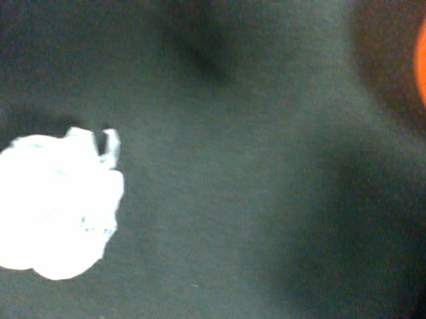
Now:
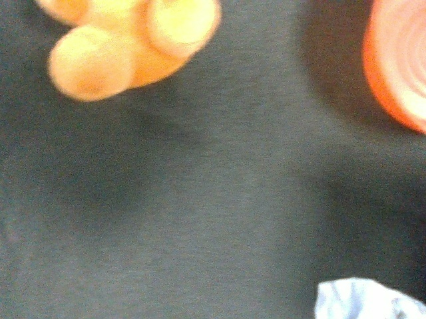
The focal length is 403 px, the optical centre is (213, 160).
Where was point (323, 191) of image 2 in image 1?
[333, 171]
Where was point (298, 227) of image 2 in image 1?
[295, 200]
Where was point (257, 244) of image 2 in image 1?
[248, 204]
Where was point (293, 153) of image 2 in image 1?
[315, 122]
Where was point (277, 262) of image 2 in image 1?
[263, 229]
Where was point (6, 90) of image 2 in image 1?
out of view
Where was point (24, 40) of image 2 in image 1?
out of view
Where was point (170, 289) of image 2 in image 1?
[144, 222]
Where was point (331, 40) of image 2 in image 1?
[391, 18]
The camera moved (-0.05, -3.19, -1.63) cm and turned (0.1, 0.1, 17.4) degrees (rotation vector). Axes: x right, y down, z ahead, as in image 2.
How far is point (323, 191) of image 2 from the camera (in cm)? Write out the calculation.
Same point in image 1: (333, 171)
Lens distortion: small
Corrected for the turn = (333, 171) rotated by (-0.1, -0.1, -17.4) degrees = (330, 135)
Parallax in y = 135 − 191 = -56 px
Pixels from centre = 135 − 160 = -25 px
Depth = (focal length × move down − pixels from centre × move ahead) ÷ parallax = (403 × (-3.19) − (-25) × (-1.63)) ÷ (-56) = (-1285.57 − 40.75) ÷ (-56) = -1326.32 ÷ (-56) = 23.7 cm
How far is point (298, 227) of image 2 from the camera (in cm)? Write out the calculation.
Same point in image 1: (295, 200)
Lens distortion: small
Corrected for the turn = (295, 200) rotated by (-0.1, -0.1, -17.4) degrees = (303, 174)
Parallax in y = 174 − 227 = -53 px
Pixels from centre = 174 − 160 = 14 px
Depth = (focal length × move down − pixels from centre × move ahead) ÷ parallax = (403 × (-3.19) − 14 × (-1.63)) ÷ (-53) = (-1285.57 − (-22.82)) ÷ (-53) = -1262.75 ÷ (-53) = 23.8 cm
